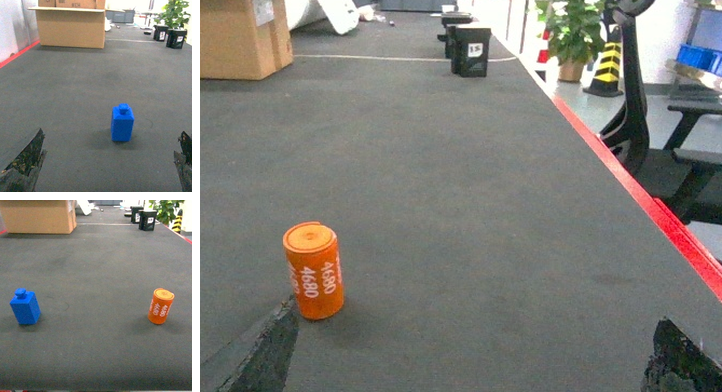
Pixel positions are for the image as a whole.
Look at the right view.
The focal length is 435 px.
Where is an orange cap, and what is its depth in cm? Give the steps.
Position in the image: (312, 269)
Edge pixels: (306, 223), (325, 318)
Size in the image = √((325 − 306)² + (318 − 223)²) = 97 px
Actual size ≈ 9.0 cm
Distance from the camera = focal length × actual size / size in the image = 435 × 9.0 / 97 = 40.4 cm
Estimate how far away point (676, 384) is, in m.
0.087
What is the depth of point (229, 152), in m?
0.743
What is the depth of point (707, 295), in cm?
44.6
